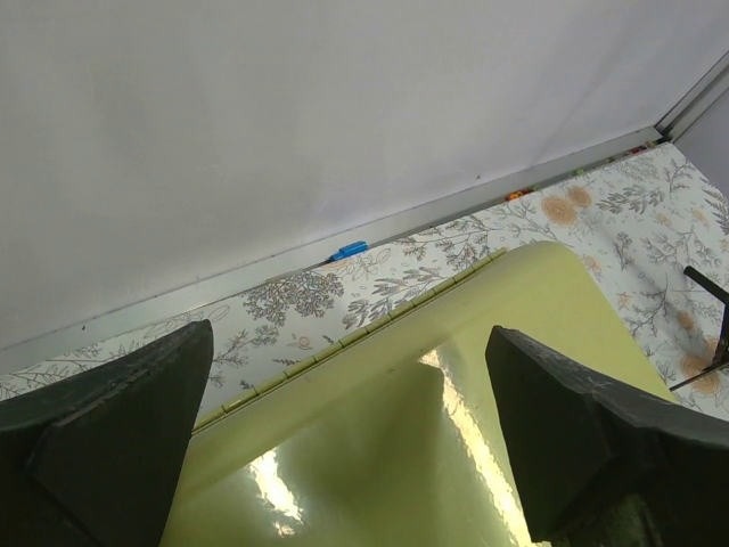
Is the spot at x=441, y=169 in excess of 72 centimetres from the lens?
no
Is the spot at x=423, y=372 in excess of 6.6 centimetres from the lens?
yes
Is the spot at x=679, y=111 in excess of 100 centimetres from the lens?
no
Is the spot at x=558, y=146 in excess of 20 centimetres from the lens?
yes
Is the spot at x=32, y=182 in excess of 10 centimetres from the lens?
yes
